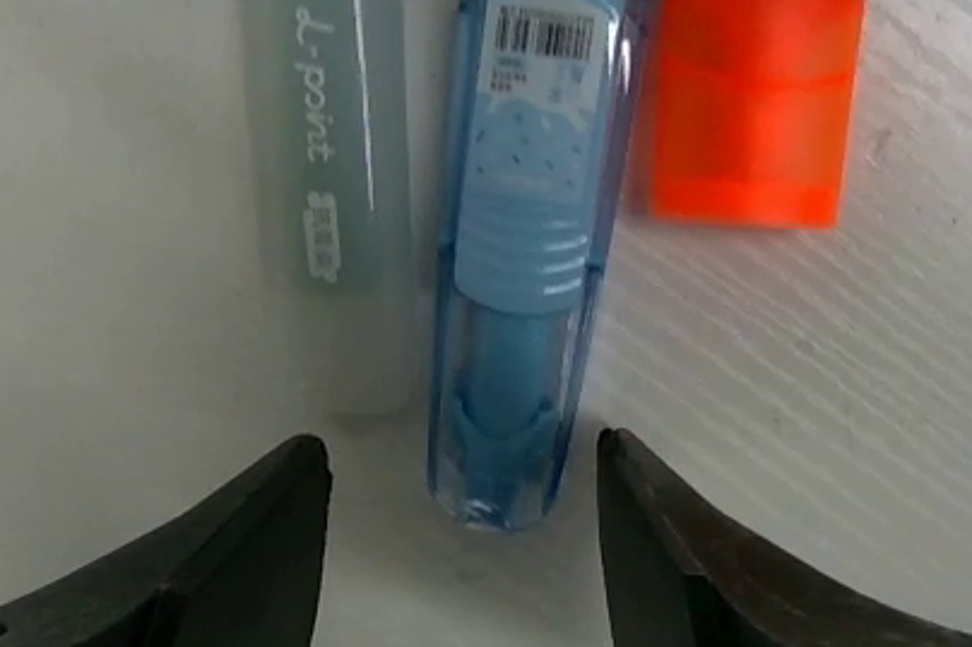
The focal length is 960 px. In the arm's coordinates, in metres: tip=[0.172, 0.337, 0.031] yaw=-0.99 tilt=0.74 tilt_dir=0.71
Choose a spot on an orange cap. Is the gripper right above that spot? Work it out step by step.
Orange cap: pixel (756, 85)
Where the gripper would land: (462, 454)
Offset right in the picture: about 0.042 m
Offset up in the picture: about 0.054 m
Picture right, in the arm's axes = (cos(yaw), sin(yaw)) = (cos(-0.99), sin(-0.99)) = (0.549, -0.836)
Picture up, in the arm's axes = (-sin(yaw), cos(yaw)) = (0.836, 0.549)
Move = offset right * picture right + offset up * picture up = 0.042 * (0.549, -0.836) + 0.054 * (0.836, 0.549) = (0.068, -0.005) m
New position = tip + move = (0.172, 0.337) + (0.068, -0.005) = (0.240, 0.332) m
Length of the move = sqrt(0.068^2 + (-0.005)^2) = 0.068 m
Lined up (within 0.02 m)? 0.068 >= 0.02, so no
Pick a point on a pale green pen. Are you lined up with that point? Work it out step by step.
Pale green pen: pixel (326, 109)
Where the gripper would land: (462, 454)
Offset right in the picture: about -0.017 m
Offset up in the picture: about 0.052 m
Picture right, in the arm's axes = (cos(yaw), sin(yaw)) = (cos(-0.99), sin(-0.99)) = (0.549, -0.836)
Picture up, in the arm's axes = (-sin(yaw), cos(yaw)) = (0.836, 0.549)
Move = offset right * picture right + offset up * picture up = -0.017 * (0.549, -0.836) + 0.052 * (0.836, 0.549) = (0.034, 0.043) m
New position = tip + move = (0.172, 0.337) + (0.034, 0.043) = (0.206, 0.380) m
Length of the move = sqrt(0.034^2 + 0.043^2) = 0.055 m
Lined up (within 0.02 m)? 0.055 >= 0.02, so no
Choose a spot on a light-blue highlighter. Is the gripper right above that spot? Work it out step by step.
Light-blue highlighter: pixel (528, 229)
Where the gripper would land: (462, 454)
Offset right in the picture: about 0.012 m
Offset up in the picture: about 0.034 m
Picture right, in the arm's axes = (cos(yaw), sin(yaw)) = (cos(-0.99), sin(-0.99)) = (0.549, -0.836)
Picture up, in the arm's axes = (-sin(yaw), cos(yaw)) = (0.836, 0.549)
Move = offset right * picture right + offset up * picture up = 0.012 * (0.549, -0.836) + 0.034 * (0.836, 0.549) = (0.035, 0.009) m
New position = tip + move = (0.172, 0.337) + (0.035, 0.009) = (0.207, 0.346) m
Length of the move = sqrt(0.035^2 + 0.009^2) = 0.036 m
Lined up (within 0.02 m)? 0.036 >= 0.02, so no
